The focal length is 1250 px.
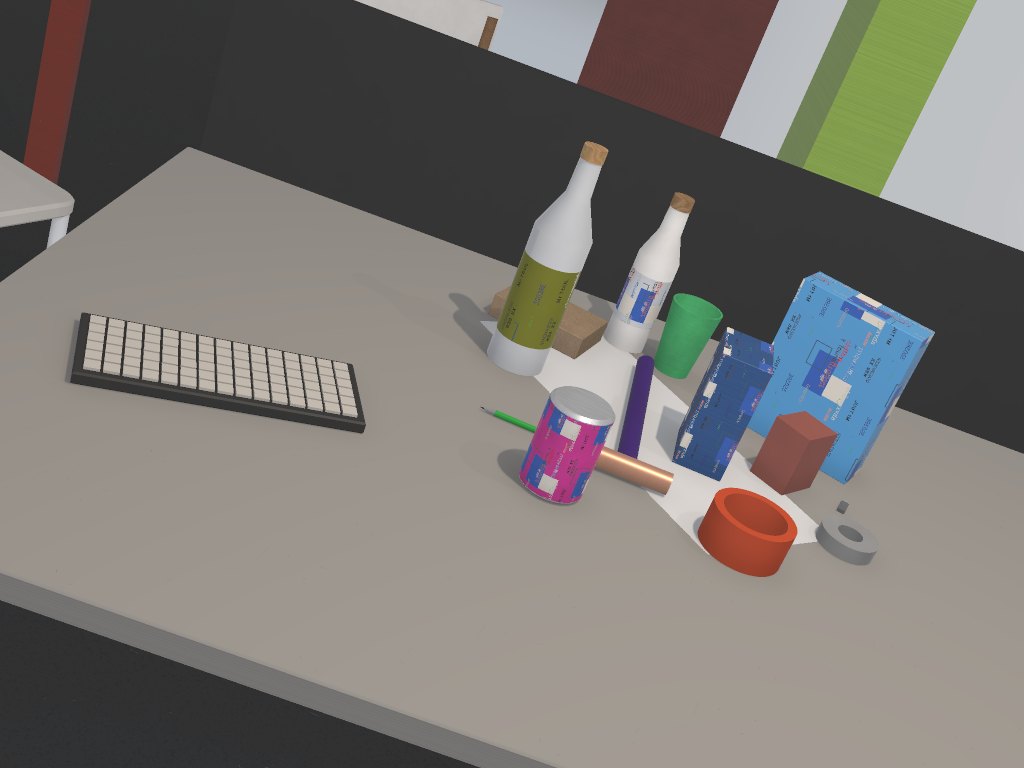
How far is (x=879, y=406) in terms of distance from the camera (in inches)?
62.73

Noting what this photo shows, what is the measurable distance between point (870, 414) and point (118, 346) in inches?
36.22

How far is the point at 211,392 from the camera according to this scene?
1287mm

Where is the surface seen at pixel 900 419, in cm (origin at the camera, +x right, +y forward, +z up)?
(59.3, 191.3, -5.4)

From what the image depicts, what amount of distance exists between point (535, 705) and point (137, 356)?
0.557m

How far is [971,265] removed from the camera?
6.434 feet

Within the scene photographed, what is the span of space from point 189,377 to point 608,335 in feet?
2.253

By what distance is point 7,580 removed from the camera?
3.229ft

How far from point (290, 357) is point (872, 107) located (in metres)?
3.056

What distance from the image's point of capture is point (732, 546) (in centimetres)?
135.0

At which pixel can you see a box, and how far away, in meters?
(840, 368), 1.610 meters

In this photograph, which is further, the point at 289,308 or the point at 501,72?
the point at 501,72

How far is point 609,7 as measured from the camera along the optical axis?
13.016ft

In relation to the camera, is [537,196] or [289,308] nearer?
[289,308]

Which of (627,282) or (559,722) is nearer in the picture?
(559,722)

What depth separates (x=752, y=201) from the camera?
6.420 feet

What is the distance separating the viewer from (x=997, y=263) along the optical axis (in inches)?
76.98

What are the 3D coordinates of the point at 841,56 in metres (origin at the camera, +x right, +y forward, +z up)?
(1.082, 4.119, 1.075)
